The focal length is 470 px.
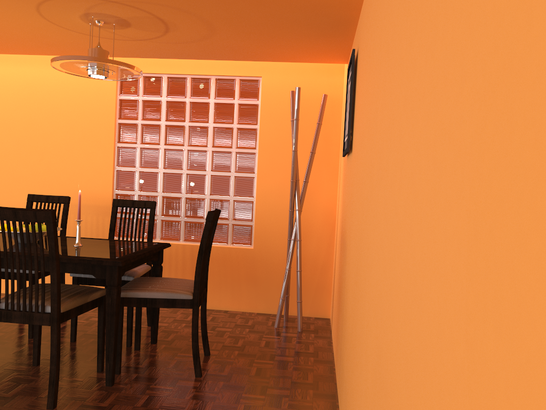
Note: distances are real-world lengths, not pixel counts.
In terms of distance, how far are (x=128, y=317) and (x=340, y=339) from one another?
1.21 meters

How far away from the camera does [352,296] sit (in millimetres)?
1703

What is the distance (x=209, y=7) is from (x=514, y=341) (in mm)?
2068

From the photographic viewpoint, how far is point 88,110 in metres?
3.53

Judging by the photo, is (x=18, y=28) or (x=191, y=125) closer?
(x=18, y=28)

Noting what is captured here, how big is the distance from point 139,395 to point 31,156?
2311 mm

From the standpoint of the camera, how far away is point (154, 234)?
11.6 feet

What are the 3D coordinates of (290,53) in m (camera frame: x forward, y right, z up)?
(2.76, 0.10, 0.88)

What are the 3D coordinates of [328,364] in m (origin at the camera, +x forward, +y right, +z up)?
(2.53, 0.30, -0.85)

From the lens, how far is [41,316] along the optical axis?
192cm

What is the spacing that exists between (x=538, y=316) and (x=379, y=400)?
707 mm

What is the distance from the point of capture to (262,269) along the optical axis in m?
3.46

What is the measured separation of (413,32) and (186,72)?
2.88 metres

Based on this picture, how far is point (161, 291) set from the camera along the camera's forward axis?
2.26 meters

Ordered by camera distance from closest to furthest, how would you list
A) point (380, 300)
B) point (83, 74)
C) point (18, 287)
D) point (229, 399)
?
point (380, 300)
point (18, 287)
point (229, 399)
point (83, 74)

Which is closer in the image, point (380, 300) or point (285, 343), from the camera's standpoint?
point (380, 300)

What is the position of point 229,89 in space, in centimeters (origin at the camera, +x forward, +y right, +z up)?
(345, -32, 84)

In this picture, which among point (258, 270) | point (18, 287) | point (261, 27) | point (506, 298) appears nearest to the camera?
point (506, 298)

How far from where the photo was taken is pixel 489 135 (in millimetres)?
413

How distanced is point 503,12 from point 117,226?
11.4 ft

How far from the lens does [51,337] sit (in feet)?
6.27

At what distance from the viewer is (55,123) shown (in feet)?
11.7

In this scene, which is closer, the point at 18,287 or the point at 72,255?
the point at 18,287
